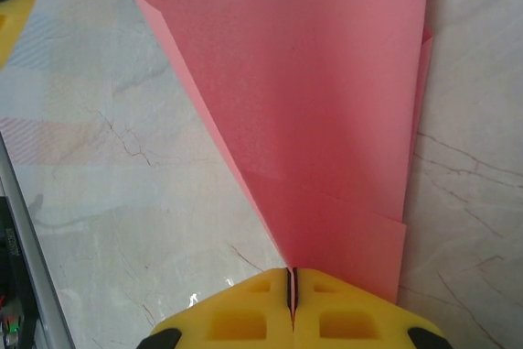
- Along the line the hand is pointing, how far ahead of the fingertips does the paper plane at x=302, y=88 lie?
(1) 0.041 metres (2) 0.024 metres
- (2) 0.024 metres
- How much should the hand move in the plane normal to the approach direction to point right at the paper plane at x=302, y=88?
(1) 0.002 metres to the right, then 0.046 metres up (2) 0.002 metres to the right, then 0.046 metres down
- (1) 0.002 metres to the right, then 0.046 metres up
